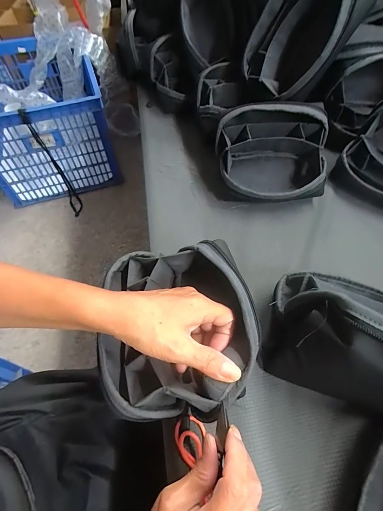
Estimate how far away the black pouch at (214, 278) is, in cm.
25.6
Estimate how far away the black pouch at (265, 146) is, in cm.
41.5
